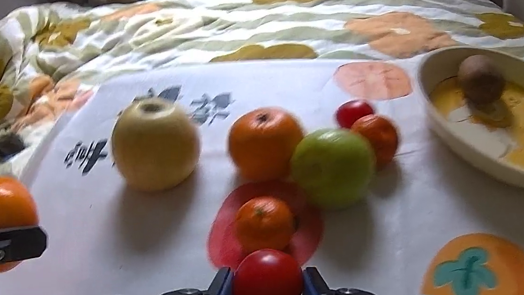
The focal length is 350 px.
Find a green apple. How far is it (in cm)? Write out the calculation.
Position in the image: (334, 161)
Endpoints: (294, 152), (369, 182)
Span in pixels = √((369 - 294)² + (182 - 152)²) = 81 px
Actual span ≈ 5.2 cm
Distance from the camera = focal length × actual span / span in pixels = 350 × 5.2 / 81 = 22.5 cm
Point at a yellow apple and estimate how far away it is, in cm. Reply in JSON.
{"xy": [155, 138], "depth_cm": 24.3}
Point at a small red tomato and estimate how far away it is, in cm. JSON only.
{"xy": [266, 284], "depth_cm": 12.6}
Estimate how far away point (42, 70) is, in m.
0.90
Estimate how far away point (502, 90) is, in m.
0.27
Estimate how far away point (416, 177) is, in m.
0.25
